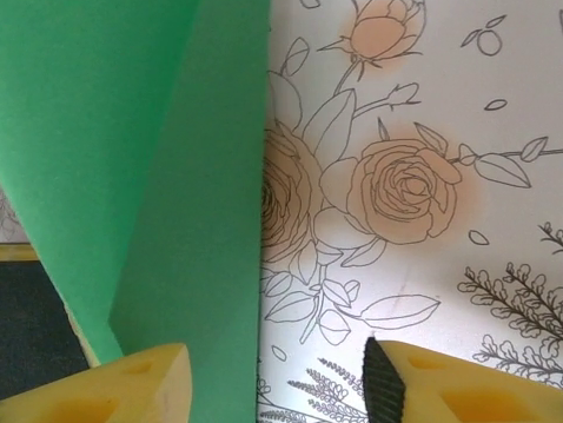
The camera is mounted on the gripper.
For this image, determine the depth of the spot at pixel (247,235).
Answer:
Around 4.6 in.
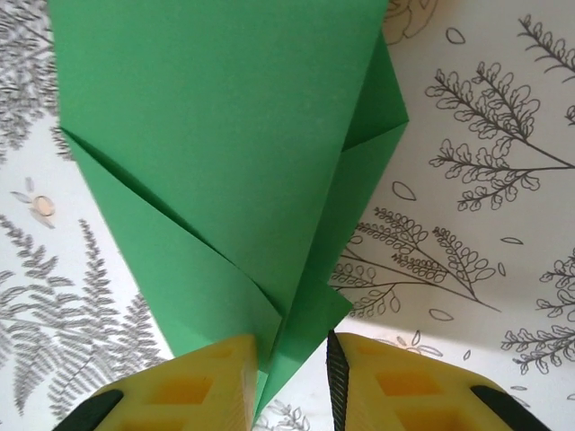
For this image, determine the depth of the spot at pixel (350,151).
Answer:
Around 3.1 in.
